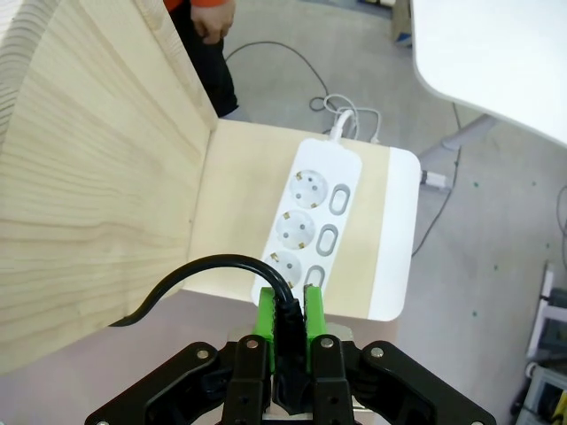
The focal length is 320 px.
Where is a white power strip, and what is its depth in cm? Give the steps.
Location: (310, 226)
Edge pixels: (276, 211), (343, 233)
Apparent span = sqrt((343 - 276)**2 + (233 - 211)**2) = 71 px
Physical span ~ 6.8 cm
Distance = focal length * physical span / apparent span = 320 * 6.8 / 71 = 30.6 cm
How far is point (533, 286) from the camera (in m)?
1.29
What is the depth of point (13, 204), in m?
0.09
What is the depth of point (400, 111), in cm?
135.1
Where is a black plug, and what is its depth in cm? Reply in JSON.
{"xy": [285, 323], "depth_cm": 13.2}
